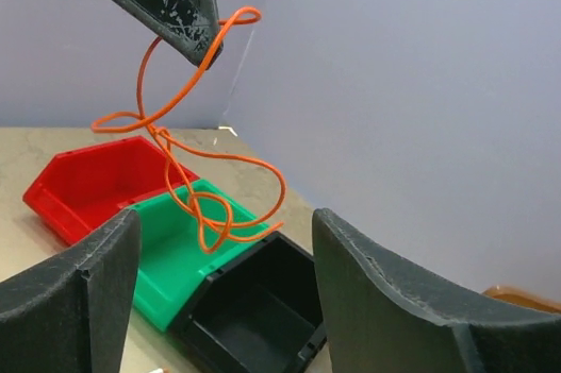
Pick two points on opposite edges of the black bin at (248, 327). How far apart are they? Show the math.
Real span ≈ 12.2 cm
Edges: (213, 272), (308, 364)
Span in the image = sqrt((308 - 213)^2 + (364 - 272)^2) = 132 px
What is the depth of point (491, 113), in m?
0.581
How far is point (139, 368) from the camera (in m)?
0.435
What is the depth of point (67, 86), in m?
0.789
